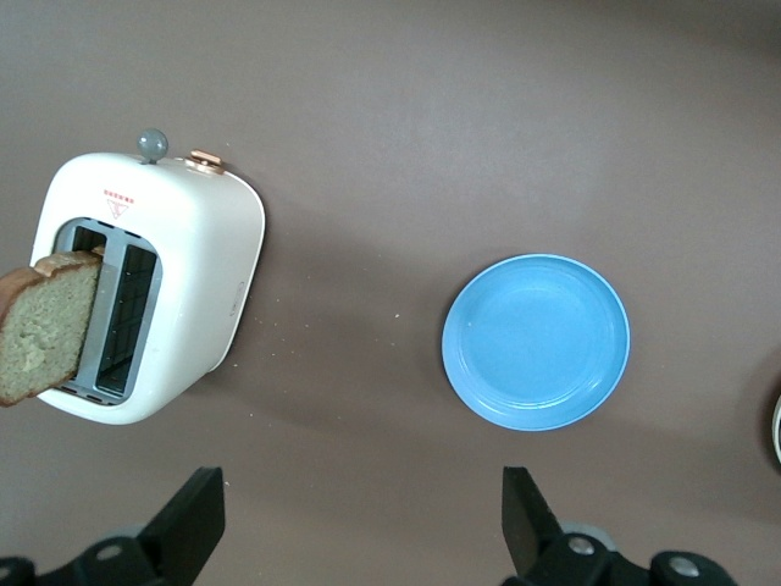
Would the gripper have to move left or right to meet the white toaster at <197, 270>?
Left, I think.
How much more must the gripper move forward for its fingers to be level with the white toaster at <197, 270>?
219 millimeters or so.
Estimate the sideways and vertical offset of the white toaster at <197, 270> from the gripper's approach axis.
Shift 148 millimeters left and 66 millimeters up.
